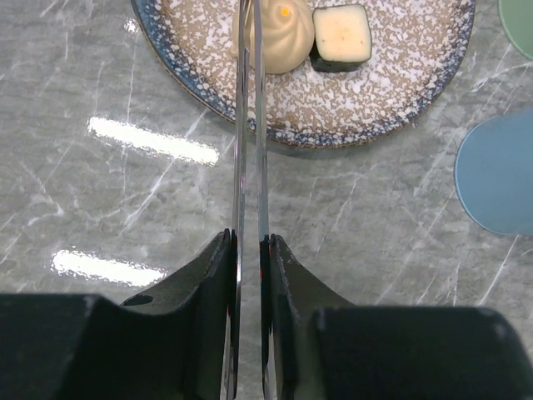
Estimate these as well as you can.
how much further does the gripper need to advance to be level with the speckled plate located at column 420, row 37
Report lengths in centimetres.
19.9 centimetres

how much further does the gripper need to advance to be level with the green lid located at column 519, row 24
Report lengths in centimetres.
22.6 centimetres

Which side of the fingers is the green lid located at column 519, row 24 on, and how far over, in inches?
right: 9.0 inches

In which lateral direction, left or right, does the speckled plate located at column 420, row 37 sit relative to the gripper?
right

